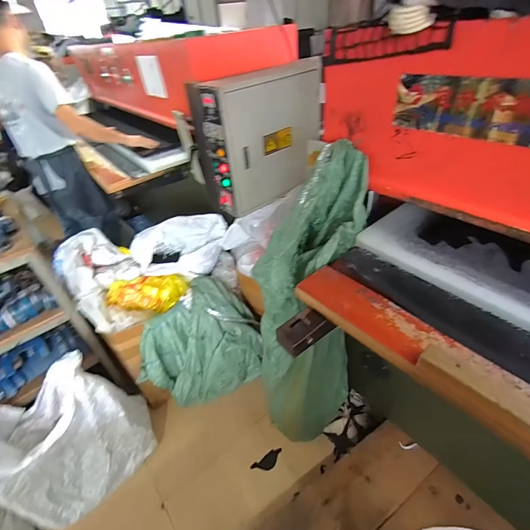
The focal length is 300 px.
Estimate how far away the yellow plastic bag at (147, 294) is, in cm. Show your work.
Endpoints: (104, 297), (187, 291)
Actual size: about 37.1 cm
Size in the image = sqrt((187 - 104)^2 + (297 - 291)^2) = 83 px
Depth = focal length * actual size / size in the image = 300 * 37.1 / 83 = 134.1 cm
